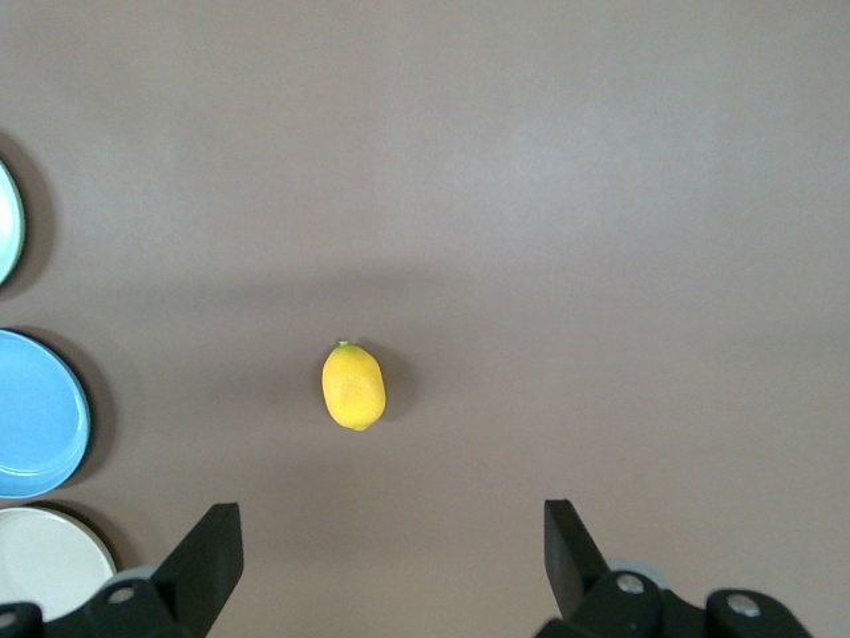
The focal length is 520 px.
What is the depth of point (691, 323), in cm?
53.0
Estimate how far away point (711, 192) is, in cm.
50.4
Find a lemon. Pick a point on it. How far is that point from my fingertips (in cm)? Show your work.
Where the fingertips would meet: pixel (394, 508), depth ~ 16.4 cm
Lemon: pixel (352, 382), depth ~ 50.2 cm
Ahead = object depth - fingertip depth = 50.2 - 16.4 = 33.8 cm
Right of the fingertips ~ -6.3 cm
Down from the fingertips ~ 0.0 cm
Total distance = sqrt(ahead**2 + right**2 + down**2) = sqrt(33.8**2 + (-6.3)**2 + 0.0**2) = 34.4 cm
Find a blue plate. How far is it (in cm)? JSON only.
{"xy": [45, 424], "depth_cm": 57.8}
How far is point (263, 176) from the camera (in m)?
0.527
